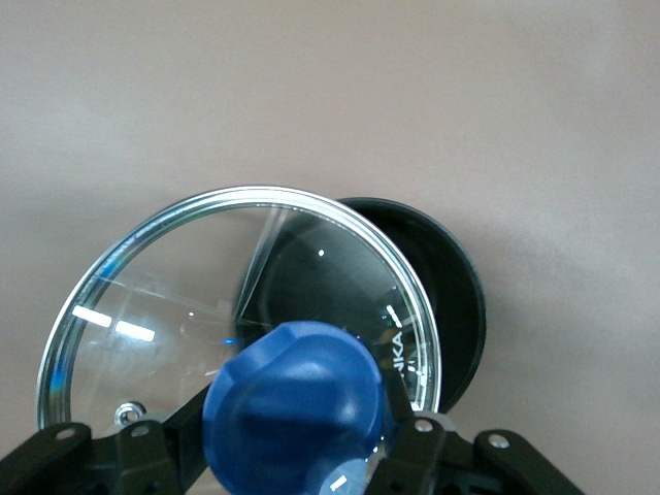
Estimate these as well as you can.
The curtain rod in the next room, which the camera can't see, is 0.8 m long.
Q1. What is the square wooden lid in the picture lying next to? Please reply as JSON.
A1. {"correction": "The lid is round and clear, not square and wooden.", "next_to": "a dark round container"}

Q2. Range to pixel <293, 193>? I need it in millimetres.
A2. Somewhere near 206 millimeters.

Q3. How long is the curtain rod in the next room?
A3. The curtain rod is 0.8 m long.

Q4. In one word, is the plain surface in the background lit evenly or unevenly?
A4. Unevenly

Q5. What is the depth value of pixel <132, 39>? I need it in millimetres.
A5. Close to 324 millimeters.

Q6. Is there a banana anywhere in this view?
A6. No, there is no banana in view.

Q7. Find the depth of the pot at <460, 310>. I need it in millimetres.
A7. The pot at <460, 310> sits about 318 millimeters away.

